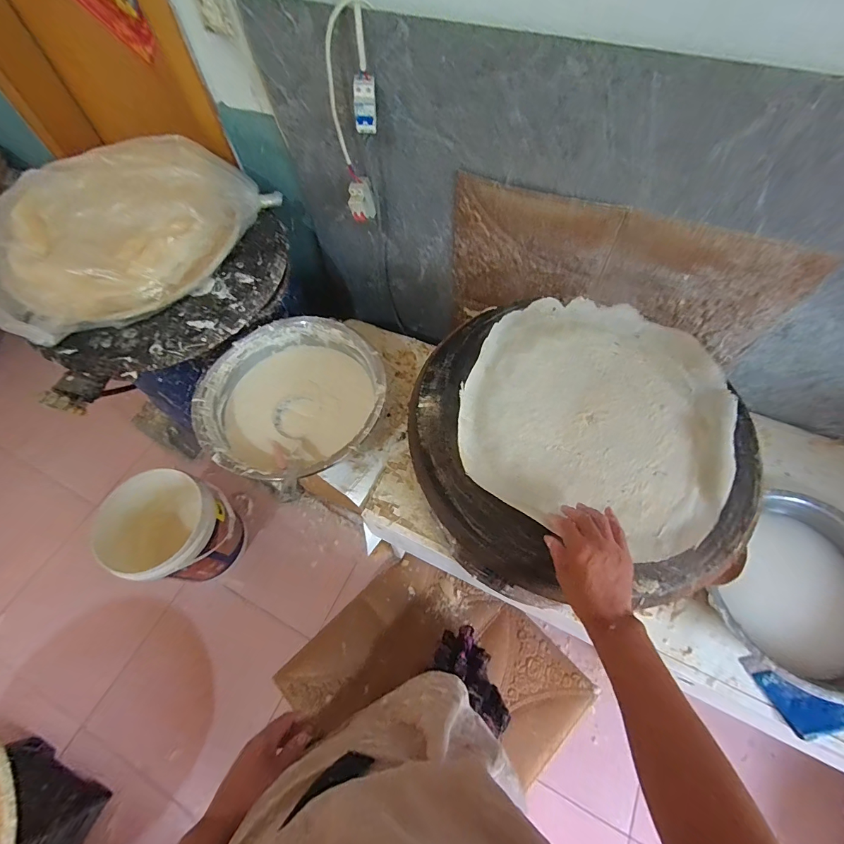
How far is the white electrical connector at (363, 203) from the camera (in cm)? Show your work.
Endpoints: (356, 180), (365, 221)
Real span ≈ 10.1 cm
Span in pixels = √((365 - 356)² + (221 - 180)²) = 42 px
Focal length ≈ 400 px
Depth = focal length × real span / span in pixels = 400 × 10.1 / 42 = 96.2 cm
